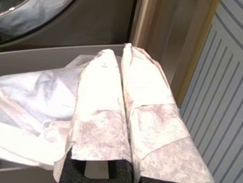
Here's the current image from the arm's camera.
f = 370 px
The depth of the spot at <83, 12> is 694 millimeters.
Looking at the spot at <14, 89> and the spot at <44, 34>, what sits nearer the lens is the spot at <14, 89>.
From the spot at <44, 34> to the spot at <44, 175> it is 279 millimeters.
